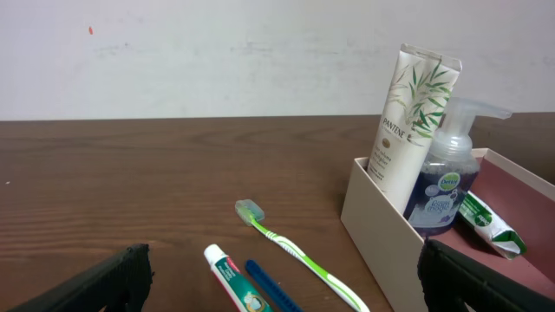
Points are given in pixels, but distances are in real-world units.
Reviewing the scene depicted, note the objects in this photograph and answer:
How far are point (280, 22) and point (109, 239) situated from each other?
45.5cm

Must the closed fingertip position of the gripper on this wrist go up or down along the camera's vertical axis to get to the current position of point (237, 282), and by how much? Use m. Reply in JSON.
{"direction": "down", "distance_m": 0.079}

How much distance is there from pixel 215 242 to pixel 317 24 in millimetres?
447

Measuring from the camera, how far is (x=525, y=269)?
1.000 feet

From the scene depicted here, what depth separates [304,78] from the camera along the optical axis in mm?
599

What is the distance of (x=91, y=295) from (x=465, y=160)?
1.082 ft

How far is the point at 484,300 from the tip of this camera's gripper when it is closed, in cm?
5.7

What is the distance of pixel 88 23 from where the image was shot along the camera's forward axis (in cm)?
48.2

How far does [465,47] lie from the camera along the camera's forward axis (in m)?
0.625

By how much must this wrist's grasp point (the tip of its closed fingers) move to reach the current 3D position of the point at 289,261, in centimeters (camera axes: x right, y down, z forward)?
(1.1, 7.7, 20.4)

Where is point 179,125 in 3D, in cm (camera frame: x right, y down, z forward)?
(-20.3, -6.4, 56.6)

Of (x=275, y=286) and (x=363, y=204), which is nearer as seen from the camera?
(x=275, y=286)

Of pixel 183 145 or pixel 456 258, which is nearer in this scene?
pixel 456 258

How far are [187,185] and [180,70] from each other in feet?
0.865

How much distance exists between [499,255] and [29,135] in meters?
0.735

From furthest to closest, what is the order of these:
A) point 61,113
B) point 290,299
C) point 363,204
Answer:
point 61,113 > point 363,204 > point 290,299

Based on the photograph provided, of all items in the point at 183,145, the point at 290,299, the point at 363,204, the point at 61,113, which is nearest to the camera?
the point at 290,299

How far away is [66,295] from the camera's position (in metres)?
0.064

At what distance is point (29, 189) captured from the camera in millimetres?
374

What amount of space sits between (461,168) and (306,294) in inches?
8.06

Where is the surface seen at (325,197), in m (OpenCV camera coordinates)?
(0.064, 0.057, 0.398)

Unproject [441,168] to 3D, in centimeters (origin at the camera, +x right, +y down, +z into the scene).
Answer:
(16.9, 1.2, 29.2)

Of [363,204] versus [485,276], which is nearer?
[485,276]

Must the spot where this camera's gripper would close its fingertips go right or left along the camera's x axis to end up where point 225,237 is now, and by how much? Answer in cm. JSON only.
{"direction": "left", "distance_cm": 6.1}

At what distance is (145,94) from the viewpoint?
1.839 feet

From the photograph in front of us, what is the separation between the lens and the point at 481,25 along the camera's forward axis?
0.604 meters

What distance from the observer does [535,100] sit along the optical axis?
0.742 m
